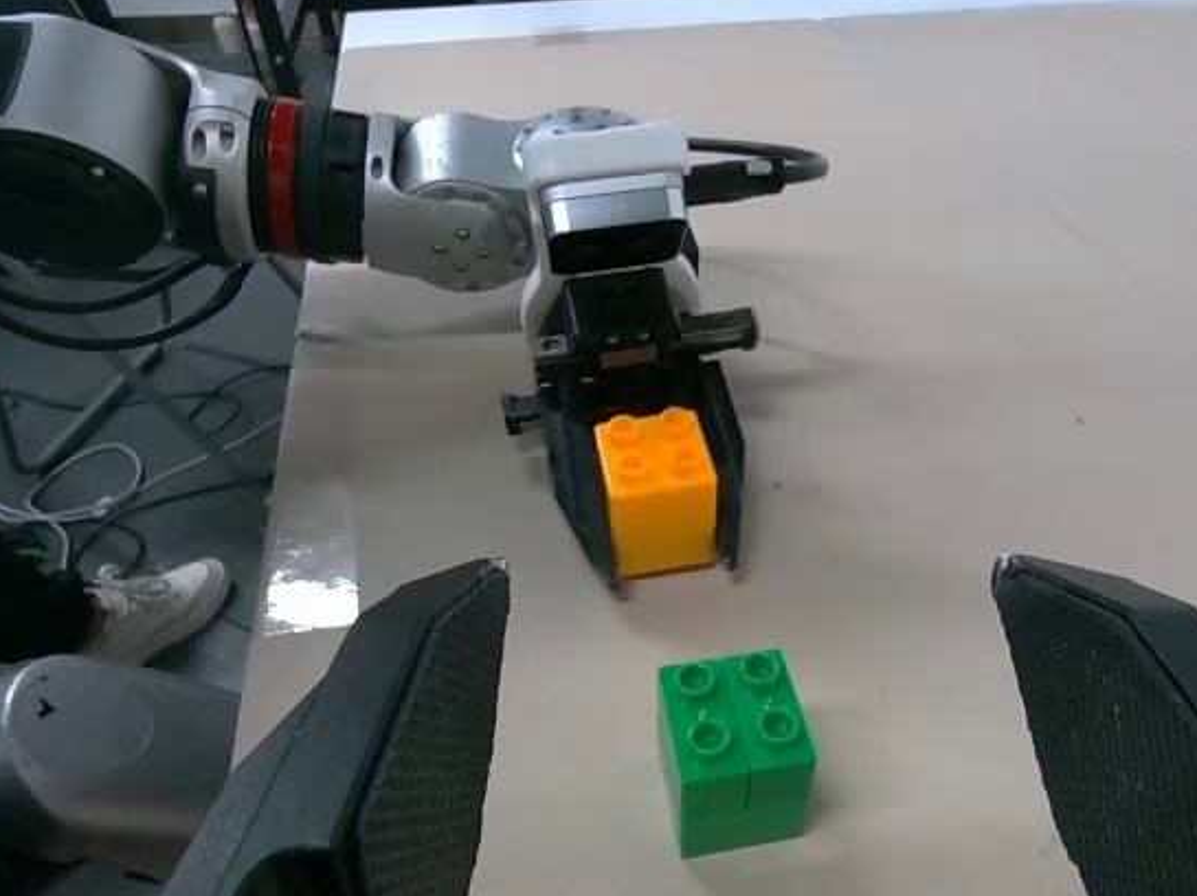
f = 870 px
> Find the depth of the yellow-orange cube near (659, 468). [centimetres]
25.3cm
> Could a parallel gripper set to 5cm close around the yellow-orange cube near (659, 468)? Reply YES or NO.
YES
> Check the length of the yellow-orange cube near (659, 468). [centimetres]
4.6cm
